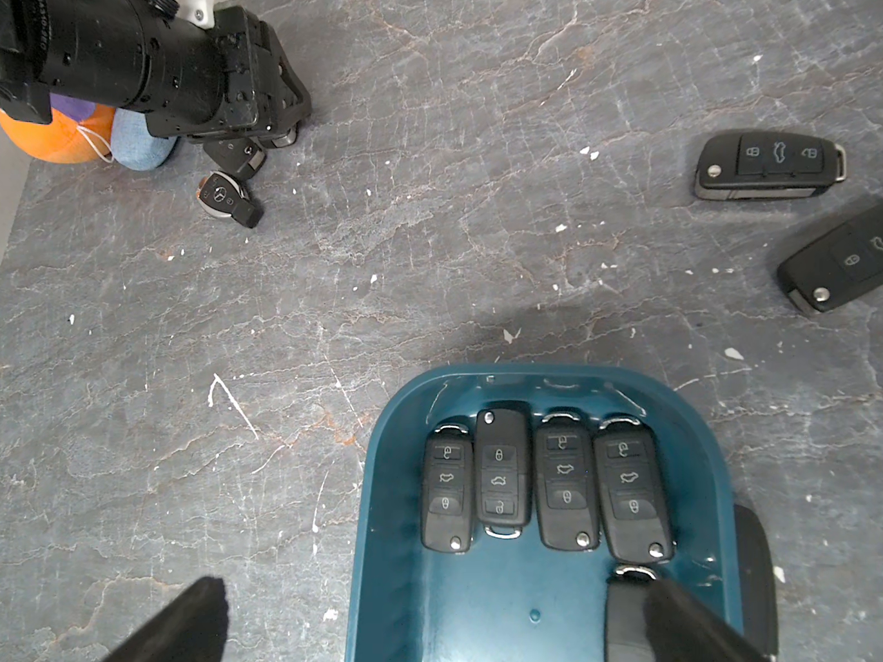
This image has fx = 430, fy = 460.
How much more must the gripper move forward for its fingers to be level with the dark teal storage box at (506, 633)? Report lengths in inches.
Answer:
4 in
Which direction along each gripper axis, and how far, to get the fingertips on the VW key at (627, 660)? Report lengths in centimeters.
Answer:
9 cm right, 13 cm down and 6 cm forward
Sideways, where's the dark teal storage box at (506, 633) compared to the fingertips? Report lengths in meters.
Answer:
0.04 m right
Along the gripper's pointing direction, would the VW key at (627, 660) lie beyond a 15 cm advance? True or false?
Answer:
False
